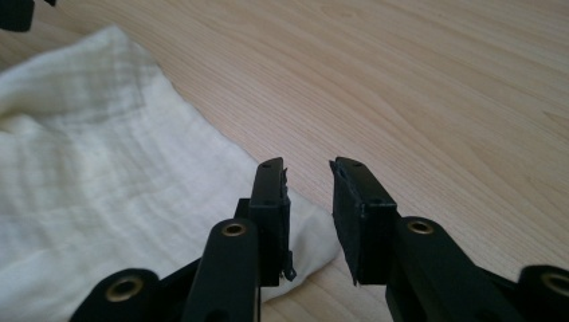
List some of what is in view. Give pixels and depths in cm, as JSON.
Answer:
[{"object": "cloth", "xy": [86, 167], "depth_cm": 16.5}]

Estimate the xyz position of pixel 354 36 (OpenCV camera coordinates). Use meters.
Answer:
(0.055, -0.097, 0.227)

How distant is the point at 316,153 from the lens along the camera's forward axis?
0.168 m

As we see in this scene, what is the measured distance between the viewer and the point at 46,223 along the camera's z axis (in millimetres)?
146

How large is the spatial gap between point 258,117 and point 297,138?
30 millimetres

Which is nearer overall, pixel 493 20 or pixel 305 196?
pixel 305 196

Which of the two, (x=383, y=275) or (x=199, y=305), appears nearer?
(x=199, y=305)

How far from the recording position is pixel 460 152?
0.167 metres

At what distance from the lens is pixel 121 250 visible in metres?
0.139

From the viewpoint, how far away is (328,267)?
0.134 metres

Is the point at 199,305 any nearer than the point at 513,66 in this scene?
Yes

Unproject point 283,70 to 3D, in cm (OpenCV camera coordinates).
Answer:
(0.0, -6.4, 20.7)

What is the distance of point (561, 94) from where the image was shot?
0.190 meters

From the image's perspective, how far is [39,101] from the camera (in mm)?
178

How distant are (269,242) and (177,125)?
13.3 centimetres

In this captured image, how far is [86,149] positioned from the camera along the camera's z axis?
0.565 feet

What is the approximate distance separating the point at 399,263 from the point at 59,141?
19.6 centimetres

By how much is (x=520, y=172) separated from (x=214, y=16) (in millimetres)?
245
